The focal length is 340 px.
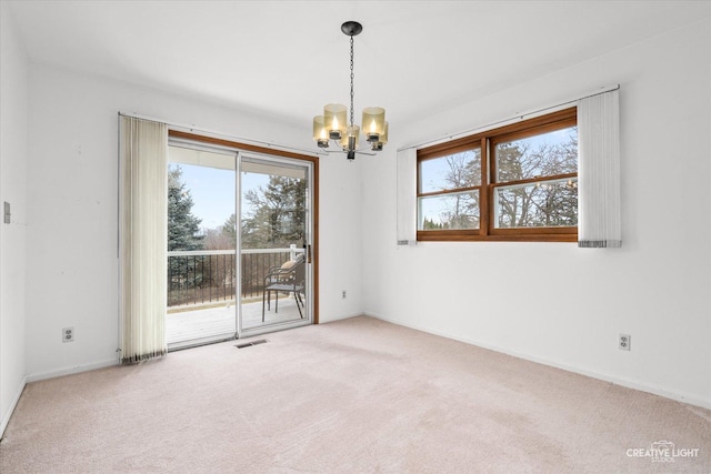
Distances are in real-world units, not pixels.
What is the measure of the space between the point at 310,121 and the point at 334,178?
34.6 inches

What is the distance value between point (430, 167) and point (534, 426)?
9.87 feet

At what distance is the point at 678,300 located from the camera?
2.43 meters

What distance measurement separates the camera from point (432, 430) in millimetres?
2047

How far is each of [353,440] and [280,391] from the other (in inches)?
33.1

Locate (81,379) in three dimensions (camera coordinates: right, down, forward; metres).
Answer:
(-2.25, 1.17, 2.80)

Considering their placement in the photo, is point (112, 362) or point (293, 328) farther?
point (293, 328)

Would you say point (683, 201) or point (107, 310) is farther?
point (107, 310)

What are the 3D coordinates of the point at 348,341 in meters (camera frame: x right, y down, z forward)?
(-0.08, 1.17, 3.84)

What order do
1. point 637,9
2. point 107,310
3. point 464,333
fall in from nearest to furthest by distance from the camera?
point 637,9 < point 107,310 < point 464,333

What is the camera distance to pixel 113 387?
8.64ft

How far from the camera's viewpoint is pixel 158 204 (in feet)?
10.8

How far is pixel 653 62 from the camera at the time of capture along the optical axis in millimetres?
2529

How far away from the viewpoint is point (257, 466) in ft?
5.68

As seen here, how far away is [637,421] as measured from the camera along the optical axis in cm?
214

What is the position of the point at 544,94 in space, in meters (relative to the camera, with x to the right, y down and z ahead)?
(1.74, -1.30, 3.13)

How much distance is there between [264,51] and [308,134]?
1.88 m

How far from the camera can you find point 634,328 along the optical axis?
2613 mm

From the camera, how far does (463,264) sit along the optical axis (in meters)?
3.80

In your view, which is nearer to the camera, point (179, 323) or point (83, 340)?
point (83, 340)

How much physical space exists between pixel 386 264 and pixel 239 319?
79.5 inches

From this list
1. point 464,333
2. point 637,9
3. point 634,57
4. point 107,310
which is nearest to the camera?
point 637,9

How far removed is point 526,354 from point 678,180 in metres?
1.87
